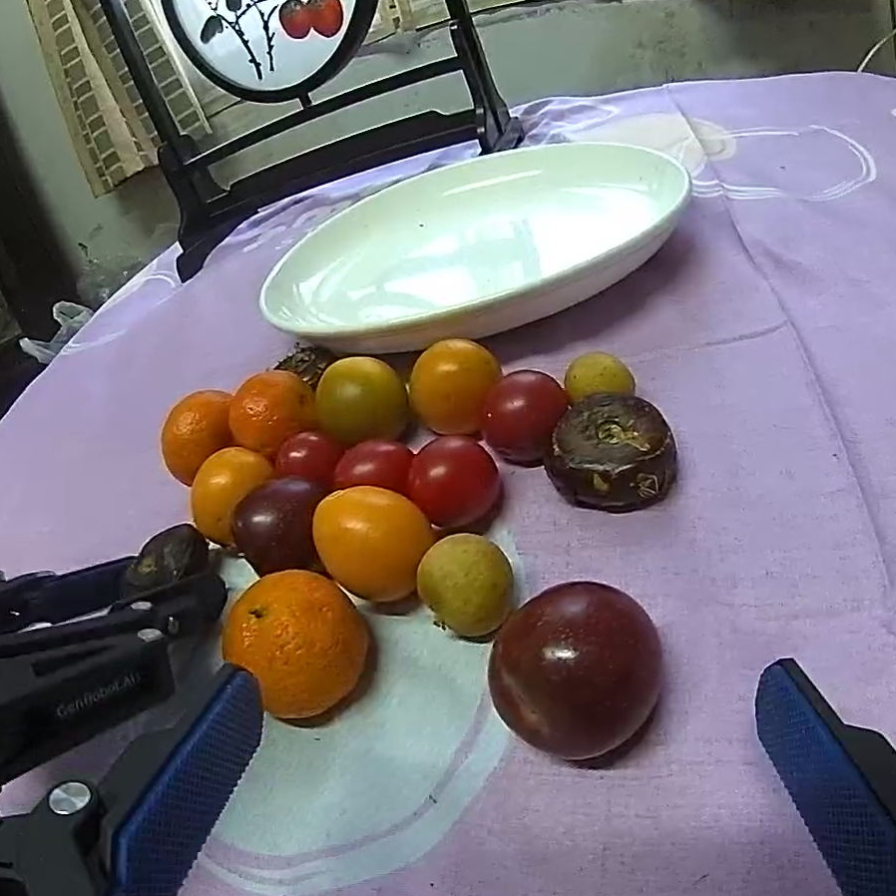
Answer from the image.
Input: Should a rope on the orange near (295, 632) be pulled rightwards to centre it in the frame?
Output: Yes
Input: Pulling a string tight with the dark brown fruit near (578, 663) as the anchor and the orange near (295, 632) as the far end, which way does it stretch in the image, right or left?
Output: Left
